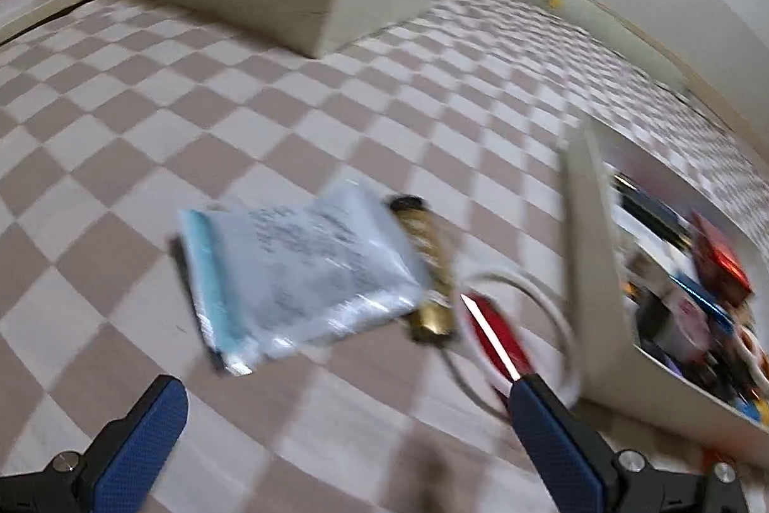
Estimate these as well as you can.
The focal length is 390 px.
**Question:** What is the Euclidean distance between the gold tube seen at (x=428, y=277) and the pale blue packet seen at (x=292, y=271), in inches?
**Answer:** Roughly 2.4 in.

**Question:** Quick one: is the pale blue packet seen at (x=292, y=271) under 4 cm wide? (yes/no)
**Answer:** No.

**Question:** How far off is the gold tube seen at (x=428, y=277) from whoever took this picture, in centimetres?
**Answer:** 17.0 cm or so.

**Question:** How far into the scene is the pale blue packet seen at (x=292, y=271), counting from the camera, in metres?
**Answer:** I'd say 0.146 m.

